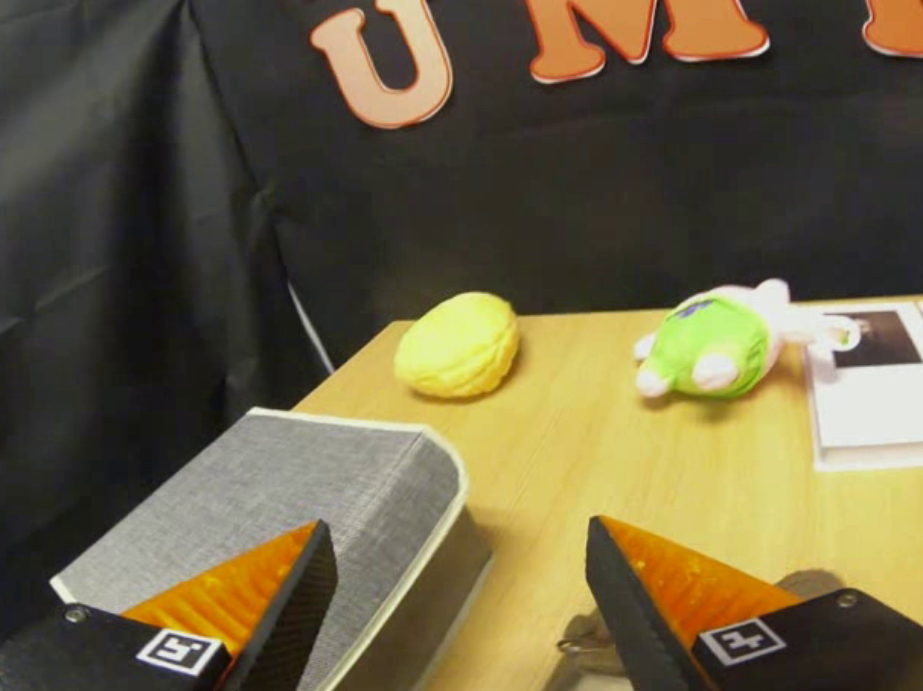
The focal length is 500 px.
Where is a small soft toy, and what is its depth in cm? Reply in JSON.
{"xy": [705, 356], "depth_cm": 40.7}
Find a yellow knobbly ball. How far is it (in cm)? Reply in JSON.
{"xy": [462, 341], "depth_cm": 59.5}
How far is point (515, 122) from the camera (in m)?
0.709
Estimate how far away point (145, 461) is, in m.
0.809
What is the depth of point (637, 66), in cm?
57.7
